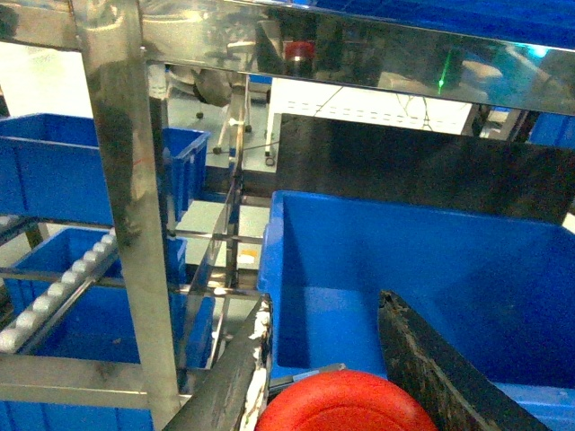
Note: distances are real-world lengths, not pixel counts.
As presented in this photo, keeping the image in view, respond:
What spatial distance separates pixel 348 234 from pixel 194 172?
515 mm

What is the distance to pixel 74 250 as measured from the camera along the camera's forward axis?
119.8 centimetres

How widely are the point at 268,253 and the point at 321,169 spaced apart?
0.677 feet

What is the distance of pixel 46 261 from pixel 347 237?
0.977 metres

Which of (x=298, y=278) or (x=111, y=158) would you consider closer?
(x=111, y=158)

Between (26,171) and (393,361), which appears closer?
(393,361)

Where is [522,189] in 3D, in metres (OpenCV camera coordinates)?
(0.361, -0.053, 0.573)

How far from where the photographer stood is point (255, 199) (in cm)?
108.3

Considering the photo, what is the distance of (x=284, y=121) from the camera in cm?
52.4

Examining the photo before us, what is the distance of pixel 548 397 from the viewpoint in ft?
0.864

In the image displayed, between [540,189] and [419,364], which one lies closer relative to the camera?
[419,364]

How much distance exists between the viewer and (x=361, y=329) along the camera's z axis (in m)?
0.545

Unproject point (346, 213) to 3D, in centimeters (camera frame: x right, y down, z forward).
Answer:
(7.9, -1.6, 56.1)

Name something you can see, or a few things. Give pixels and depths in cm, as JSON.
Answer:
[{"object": "red button", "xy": [346, 405], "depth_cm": 6.9}]

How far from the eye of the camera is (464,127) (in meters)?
0.988

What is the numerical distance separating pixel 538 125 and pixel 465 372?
1.215 m

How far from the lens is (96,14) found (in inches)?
7.64

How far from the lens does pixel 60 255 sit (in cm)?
115.2
